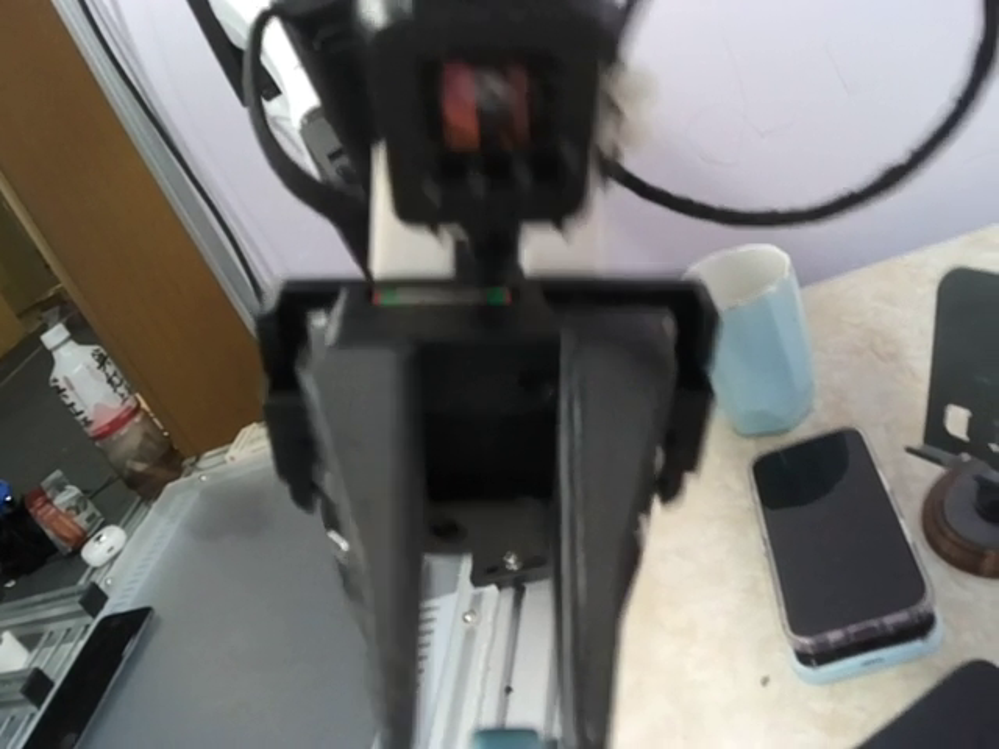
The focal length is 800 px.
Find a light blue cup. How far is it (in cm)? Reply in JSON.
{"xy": [760, 367], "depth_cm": 48.8}
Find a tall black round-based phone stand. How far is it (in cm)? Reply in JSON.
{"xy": [962, 406], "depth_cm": 35.6}
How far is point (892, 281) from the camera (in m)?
0.609
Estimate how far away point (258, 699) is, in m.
0.519
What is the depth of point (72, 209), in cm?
138.2
